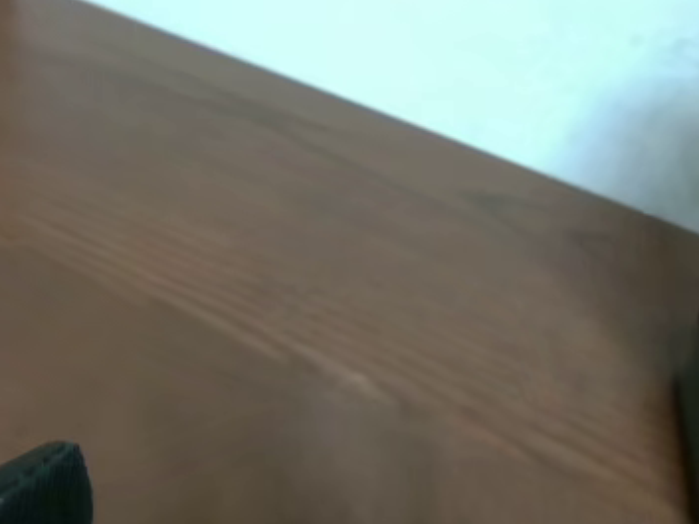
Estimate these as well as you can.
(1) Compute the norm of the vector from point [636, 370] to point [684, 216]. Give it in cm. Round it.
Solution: 26 centimetres.
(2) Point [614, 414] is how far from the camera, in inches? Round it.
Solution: 14 inches.
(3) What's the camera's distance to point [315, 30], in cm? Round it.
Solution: 60 centimetres.
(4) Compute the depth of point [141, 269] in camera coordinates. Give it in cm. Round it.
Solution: 36 centimetres.
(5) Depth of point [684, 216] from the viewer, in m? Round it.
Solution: 0.58 metres.
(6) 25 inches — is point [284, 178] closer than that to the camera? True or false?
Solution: True.
